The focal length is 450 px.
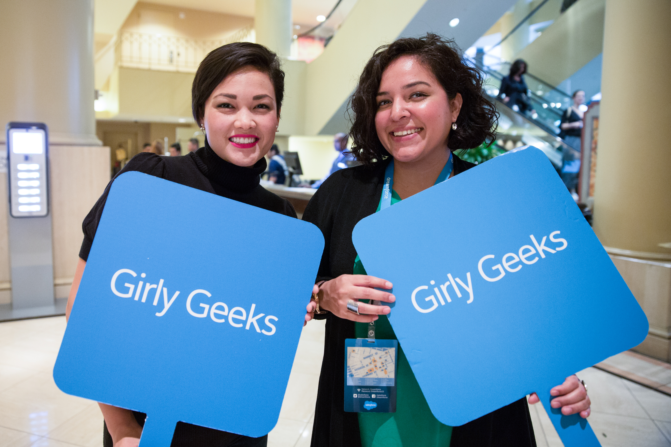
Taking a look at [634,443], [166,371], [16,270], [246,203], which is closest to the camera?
[166,371]

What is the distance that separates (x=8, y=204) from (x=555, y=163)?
7.08 metres

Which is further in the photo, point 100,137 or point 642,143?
point 100,137

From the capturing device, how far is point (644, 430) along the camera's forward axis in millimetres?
2504

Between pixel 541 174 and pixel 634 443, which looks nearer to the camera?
pixel 541 174

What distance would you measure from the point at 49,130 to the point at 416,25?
4.89 metres

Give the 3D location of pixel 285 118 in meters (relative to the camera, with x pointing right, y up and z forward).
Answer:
(-1.18, 2.48, 10.68)

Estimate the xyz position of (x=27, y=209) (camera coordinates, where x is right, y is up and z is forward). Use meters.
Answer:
(-2.74, 0.13, 4.03)

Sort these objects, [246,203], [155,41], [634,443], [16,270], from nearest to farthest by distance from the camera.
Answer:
1. [246,203]
2. [634,443]
3. [16,270]
4. [155,41]

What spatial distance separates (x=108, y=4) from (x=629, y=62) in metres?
13.2

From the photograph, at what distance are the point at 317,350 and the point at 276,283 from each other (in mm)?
2745

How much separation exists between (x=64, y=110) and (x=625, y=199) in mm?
5009

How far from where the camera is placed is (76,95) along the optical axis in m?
4.41

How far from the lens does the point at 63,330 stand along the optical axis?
3.72 metres

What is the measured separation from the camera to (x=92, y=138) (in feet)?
15.2

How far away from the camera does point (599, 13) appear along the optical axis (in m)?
8.97

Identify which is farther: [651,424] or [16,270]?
[16,270]

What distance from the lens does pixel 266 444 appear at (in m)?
1.29

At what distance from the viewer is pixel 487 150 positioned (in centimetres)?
433

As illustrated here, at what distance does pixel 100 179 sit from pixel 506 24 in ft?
39.5

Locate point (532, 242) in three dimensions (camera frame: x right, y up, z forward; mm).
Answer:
(414, -39, 951)

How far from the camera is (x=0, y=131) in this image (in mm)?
4074

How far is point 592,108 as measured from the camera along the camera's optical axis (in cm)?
470
